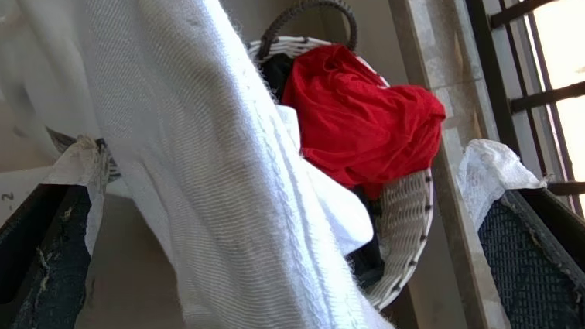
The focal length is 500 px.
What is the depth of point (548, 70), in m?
0.690
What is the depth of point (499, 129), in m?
0.758
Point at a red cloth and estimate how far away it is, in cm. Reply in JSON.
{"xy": [369, 123], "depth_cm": 62.0}
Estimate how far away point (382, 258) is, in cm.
70.0
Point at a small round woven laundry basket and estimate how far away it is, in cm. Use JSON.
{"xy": [403, 221], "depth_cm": 71.1}
